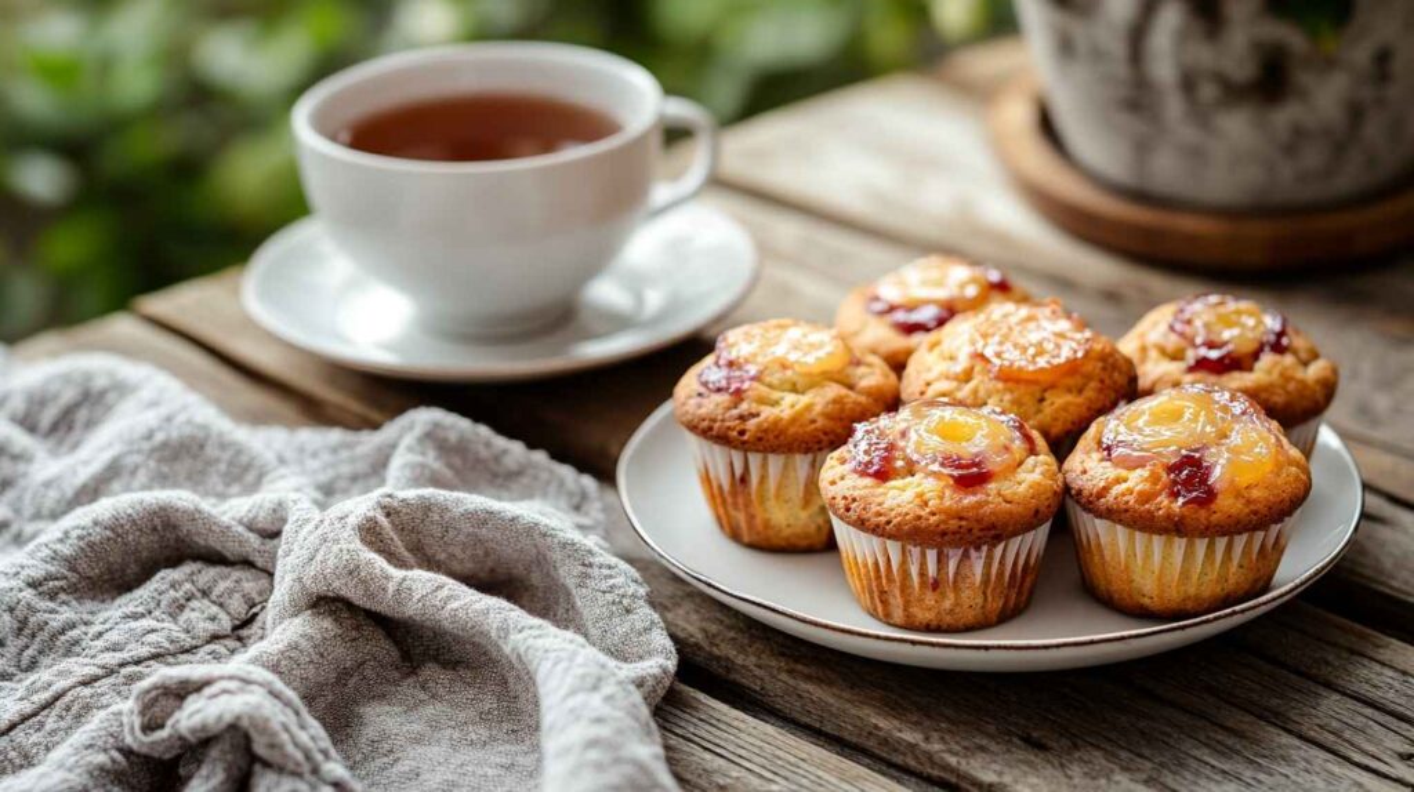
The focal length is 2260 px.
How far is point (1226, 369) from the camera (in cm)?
68.4
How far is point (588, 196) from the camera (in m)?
0.782
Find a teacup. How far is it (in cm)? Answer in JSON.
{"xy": [495, 203], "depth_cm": 76.8}
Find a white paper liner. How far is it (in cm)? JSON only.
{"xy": [1173, 565], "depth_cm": 62.2}
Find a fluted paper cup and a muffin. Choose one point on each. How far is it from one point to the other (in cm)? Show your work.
Fluted paper cup: at (941, 577), depth ≈ 62.3 cm
Muffin: at (942, 515), depth ≈ 61.7 cm
Offset in the image plane ≈ 1.7 cm
Depth offset = 62.3 − 61.7 = 0.6 cm
Distance = √(offset in the image plane² + depth offset²) = √(1.7² + 0.6²) = 1.8 cm
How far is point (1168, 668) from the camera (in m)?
0.629
